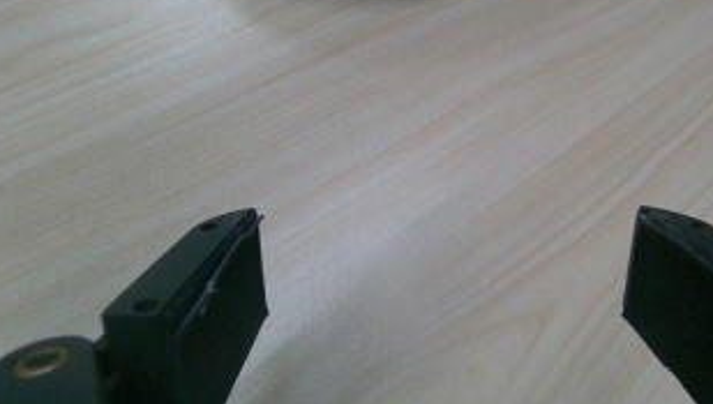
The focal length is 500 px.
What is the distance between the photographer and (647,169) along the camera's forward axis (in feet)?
0.60

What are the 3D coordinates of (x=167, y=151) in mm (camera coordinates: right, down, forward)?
(-59, -16, 163)

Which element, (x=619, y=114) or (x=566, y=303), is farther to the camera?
(x=619, y=114)

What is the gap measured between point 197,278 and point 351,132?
108mm

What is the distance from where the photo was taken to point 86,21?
18.5 cm

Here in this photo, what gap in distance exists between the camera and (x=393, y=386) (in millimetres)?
135

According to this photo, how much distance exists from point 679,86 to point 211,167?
19.7cm

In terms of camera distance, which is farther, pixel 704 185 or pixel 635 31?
pixel 635 31

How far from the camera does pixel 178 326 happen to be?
0.223 ft

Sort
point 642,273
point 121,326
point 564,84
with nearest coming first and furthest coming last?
point 121,326, point 642,273, point 564,84

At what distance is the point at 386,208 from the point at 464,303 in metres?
0.04

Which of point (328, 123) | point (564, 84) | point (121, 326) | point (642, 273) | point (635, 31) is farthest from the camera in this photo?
point (635, 31)

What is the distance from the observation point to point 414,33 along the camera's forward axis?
0.20 meters

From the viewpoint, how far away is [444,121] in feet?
0.60

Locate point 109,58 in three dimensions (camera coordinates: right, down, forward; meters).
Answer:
(-0.085, -0.049, 0.179)

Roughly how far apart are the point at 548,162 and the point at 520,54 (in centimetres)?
5.5

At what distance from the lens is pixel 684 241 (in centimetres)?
7.8

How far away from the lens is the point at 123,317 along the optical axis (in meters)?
0.07

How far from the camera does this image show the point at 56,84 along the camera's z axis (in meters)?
0.17

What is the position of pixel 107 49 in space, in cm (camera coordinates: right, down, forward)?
(-8.6, -5.3, 18.0)

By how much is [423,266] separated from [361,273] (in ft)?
0.06

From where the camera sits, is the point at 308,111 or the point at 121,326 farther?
the point at 308,111

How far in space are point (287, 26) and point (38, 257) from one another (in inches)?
4.56
